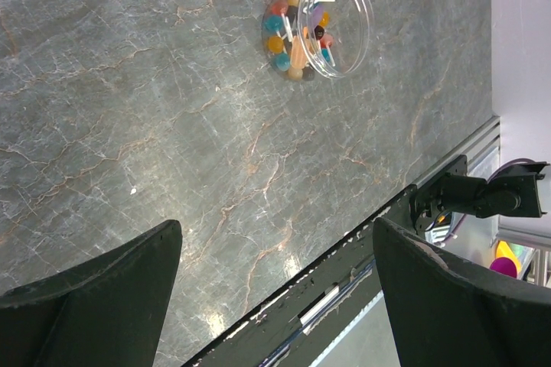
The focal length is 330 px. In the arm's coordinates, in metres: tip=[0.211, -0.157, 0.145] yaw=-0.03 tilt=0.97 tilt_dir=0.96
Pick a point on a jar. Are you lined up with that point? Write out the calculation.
Jar: pixel (316, 32)
Spot straight below the gripper: (164, 192)
Gap right in the image ≈ 0.146 m
Gap up in the image ≈ 0.142 m
Image right, in the arm's axes = (cos(yaw), sin(yaw)) = (cos(-0.03), sin(-0.03)) = (1.000, -0.030)
Image up, in the arm's axes = (-sin(yaw), cos(yaw)) = (0.030, 1.000)
Move = gap right * image right + gap up * image up = 0.146 * (1.000, -0.030) + 0.142 * (0.030, 1.000) = (0.150, 0.138) m
Goal = tip + move = (0.211, -0.157) + (0.150, 0.138) = (0.361, -0.019) m
Distance to move = sqrt(0.150^2 + 0.138^2) = 0.204 m
Lined up (within 0.02 m)? 0.204 >= 0.02, so no
